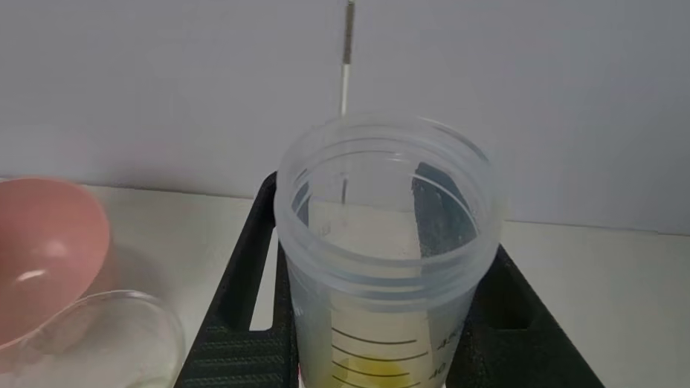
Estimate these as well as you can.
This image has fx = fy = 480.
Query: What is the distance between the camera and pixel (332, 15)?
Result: Approx. 32.0cm
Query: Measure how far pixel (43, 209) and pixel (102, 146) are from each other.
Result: Approx. 8.0cm
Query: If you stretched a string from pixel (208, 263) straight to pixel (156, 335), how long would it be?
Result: Approx. 7.5cm
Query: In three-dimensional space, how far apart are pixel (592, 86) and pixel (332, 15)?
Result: Approx. 19.1cm
